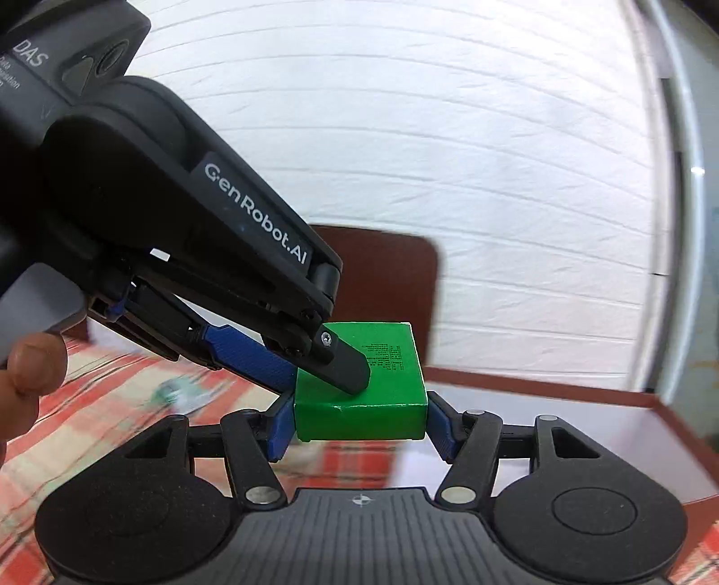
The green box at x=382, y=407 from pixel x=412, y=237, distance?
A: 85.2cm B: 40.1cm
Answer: B
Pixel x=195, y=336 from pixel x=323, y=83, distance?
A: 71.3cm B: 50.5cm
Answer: B
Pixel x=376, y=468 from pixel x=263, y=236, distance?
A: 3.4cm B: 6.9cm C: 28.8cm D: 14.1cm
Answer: C
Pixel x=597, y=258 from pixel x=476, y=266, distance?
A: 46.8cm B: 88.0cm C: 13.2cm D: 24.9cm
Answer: D
